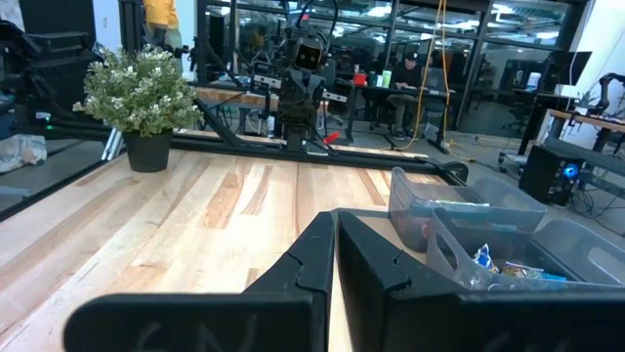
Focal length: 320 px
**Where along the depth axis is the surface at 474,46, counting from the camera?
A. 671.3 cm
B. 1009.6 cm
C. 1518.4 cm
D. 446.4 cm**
D

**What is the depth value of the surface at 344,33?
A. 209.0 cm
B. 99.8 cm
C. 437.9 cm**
C

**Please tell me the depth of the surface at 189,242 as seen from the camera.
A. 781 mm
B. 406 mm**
B

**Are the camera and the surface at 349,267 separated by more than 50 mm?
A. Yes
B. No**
A

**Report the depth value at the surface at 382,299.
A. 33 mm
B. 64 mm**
B

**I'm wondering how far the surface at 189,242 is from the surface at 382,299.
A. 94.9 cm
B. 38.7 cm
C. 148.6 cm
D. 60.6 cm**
B

